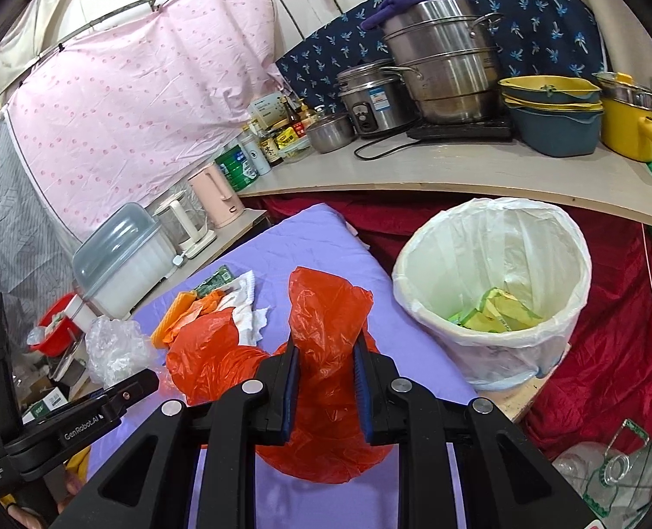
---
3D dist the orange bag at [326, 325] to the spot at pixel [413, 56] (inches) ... 25.2
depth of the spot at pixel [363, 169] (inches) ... 24.9
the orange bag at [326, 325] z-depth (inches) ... 4.0
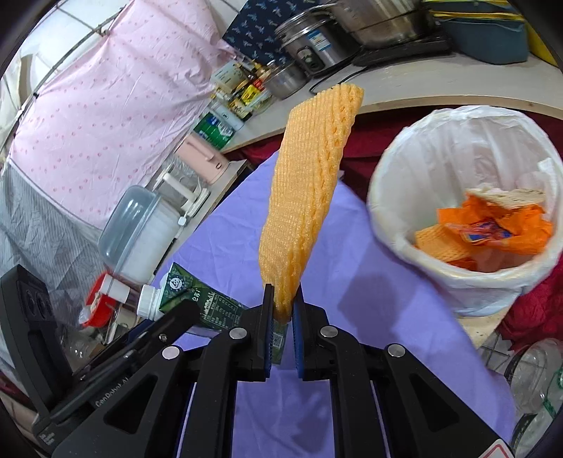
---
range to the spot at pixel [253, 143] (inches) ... 32.0
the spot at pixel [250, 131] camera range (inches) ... 31.4
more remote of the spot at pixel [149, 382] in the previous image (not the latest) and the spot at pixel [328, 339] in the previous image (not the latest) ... spot at pixel [149, 382] in the previous image (not the latest)
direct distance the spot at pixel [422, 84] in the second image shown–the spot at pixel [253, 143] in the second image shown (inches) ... 26.7
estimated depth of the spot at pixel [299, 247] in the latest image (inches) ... 3.8
